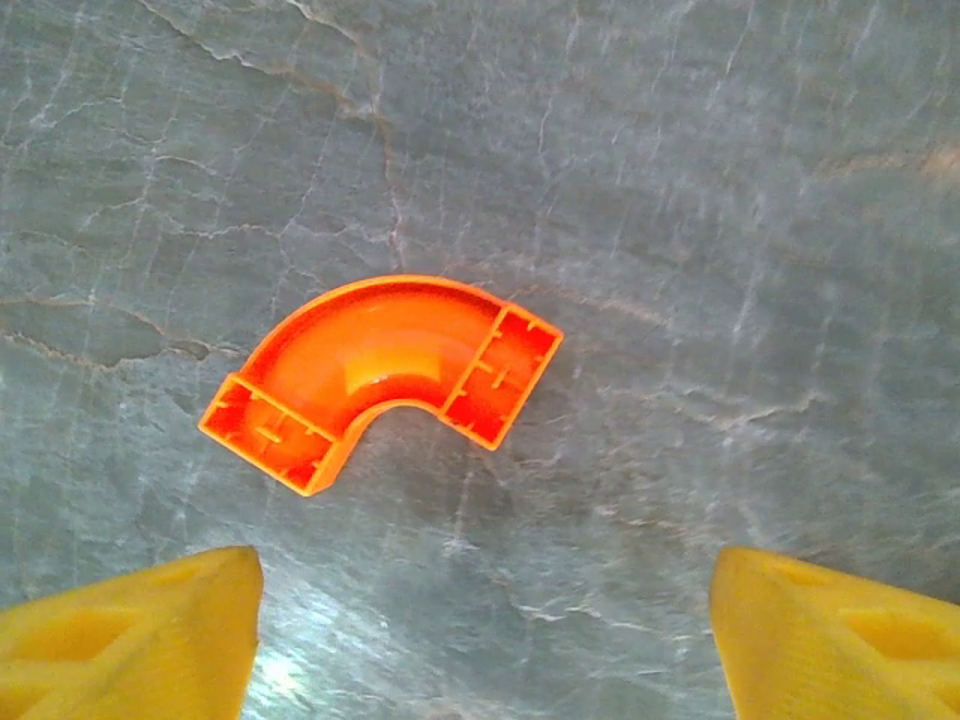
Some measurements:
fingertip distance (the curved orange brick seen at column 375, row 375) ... 2.5 in
